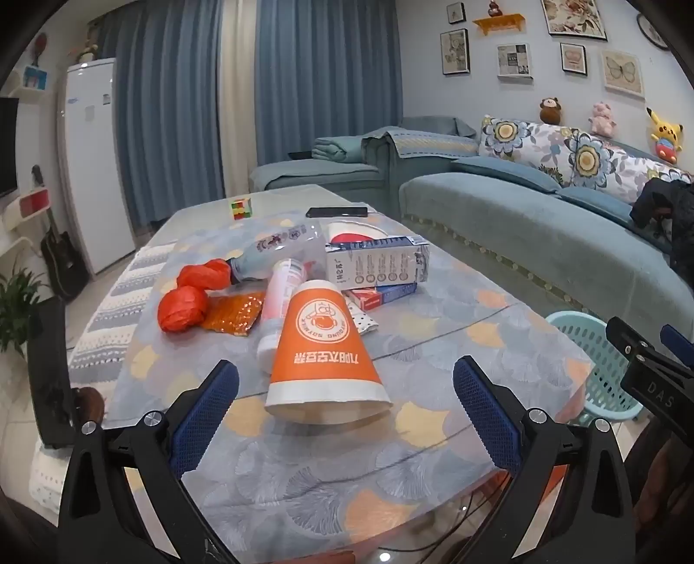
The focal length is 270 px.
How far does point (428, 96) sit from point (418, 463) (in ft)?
9.038

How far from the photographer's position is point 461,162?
52.39 inches

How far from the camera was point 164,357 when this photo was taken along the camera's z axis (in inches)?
10.54

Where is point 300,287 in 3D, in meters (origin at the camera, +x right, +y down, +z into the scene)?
(-0.045, 0.000, 0.257)

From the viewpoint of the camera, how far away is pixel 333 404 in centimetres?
17.6

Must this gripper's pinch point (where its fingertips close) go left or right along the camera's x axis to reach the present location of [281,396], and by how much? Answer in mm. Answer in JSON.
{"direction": "left", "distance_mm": 45}

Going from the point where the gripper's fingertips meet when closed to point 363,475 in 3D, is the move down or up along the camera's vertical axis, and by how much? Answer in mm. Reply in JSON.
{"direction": "down", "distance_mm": 107}

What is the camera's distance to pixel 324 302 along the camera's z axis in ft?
0.783

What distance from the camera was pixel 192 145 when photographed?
5.751 feet

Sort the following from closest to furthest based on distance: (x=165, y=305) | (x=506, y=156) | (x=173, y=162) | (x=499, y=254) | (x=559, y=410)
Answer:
(x=559, y=410)
(x=165, y=305)
(x=499, y=254)
(x=506, y=156)
(x=173, y=162)

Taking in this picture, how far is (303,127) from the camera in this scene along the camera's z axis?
2.109m

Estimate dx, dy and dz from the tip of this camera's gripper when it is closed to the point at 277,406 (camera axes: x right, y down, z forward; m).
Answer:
(-0.049, 0.050, 0.041)

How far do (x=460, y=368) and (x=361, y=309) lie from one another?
0.243 m

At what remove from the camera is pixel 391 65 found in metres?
2.065

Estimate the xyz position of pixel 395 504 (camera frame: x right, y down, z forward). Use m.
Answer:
(0.034, 0.155, 0.141)

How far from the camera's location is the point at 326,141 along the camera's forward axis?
173.0 cm

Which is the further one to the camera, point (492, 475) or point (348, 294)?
point (348, 294)

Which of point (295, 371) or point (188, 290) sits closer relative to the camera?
point (295, 371)

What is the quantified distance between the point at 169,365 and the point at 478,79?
244.3 cm

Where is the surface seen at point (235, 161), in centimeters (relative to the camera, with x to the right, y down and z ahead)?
(-97.3, -109.8, 199.9)

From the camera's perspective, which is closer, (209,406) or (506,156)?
(209,406)

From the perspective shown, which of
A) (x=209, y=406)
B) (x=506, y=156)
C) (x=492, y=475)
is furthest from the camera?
(x=506, y=156)

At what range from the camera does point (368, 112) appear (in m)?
2.274

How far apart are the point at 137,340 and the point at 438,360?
39.8cm

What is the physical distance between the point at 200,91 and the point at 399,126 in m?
1.946

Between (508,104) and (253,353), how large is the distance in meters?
2.154

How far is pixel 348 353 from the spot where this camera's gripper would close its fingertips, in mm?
78
